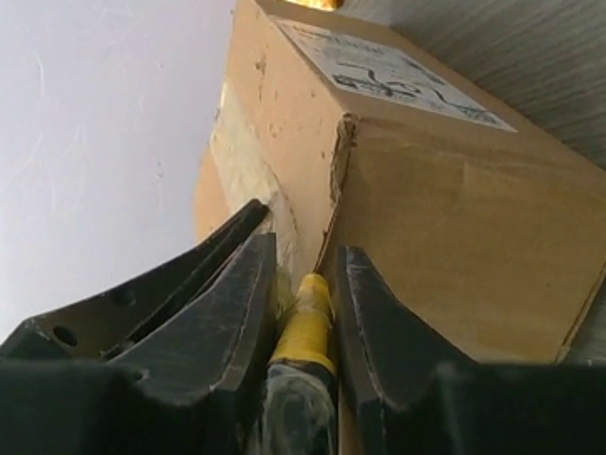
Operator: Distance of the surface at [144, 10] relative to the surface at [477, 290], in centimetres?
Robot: 66.9 cm
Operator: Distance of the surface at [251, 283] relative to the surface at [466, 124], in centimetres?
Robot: 13.5 cm
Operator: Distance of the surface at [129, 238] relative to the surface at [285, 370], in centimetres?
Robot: 72.2 cm
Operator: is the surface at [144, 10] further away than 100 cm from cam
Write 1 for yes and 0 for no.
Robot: 0
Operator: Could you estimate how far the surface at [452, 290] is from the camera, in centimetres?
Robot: 21.6 cm
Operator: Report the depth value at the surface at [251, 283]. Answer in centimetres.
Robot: 11.6 cm
